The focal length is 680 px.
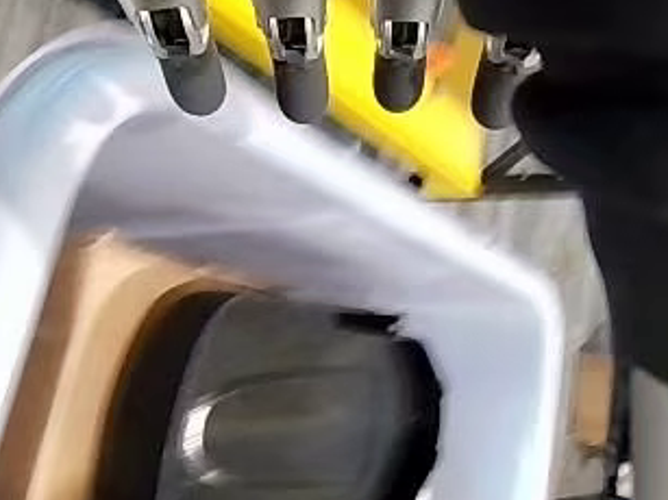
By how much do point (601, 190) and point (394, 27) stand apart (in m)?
0.102

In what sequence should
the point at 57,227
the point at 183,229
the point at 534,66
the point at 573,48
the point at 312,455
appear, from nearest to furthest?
1. the point at 573,48
2. the point at 534,66
3. the point at 57,227
4. the point at 183,229
5. the point at 312,455

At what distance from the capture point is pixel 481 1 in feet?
0.216

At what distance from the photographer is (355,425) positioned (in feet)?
1.466

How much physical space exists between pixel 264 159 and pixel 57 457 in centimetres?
14.5

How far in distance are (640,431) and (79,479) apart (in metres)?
0.261

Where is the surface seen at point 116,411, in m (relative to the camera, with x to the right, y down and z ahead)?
(-0.091, 0.068, 0.283)

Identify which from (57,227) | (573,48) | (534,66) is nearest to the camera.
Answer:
(573,48)

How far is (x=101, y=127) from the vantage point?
0.657ft

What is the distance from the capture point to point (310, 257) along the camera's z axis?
1.252ft

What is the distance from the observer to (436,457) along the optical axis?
510 millimetres

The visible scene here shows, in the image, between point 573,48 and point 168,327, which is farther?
point 168,327

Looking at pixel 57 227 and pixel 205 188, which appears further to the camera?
pixel 205 188

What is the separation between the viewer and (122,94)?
7.98 inches

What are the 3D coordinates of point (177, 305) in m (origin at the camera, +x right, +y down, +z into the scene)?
(-0.069, 0.025, 0.300)

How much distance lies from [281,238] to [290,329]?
0.065m

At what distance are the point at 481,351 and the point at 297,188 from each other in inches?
9.93

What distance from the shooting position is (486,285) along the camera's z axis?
0.426 metres

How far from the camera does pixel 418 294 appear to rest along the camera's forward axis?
17.67 inches

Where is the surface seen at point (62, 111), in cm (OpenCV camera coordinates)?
(-7.7, -3.9, 19.2)

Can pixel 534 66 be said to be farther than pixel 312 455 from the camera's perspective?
No

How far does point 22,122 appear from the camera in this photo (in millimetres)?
188
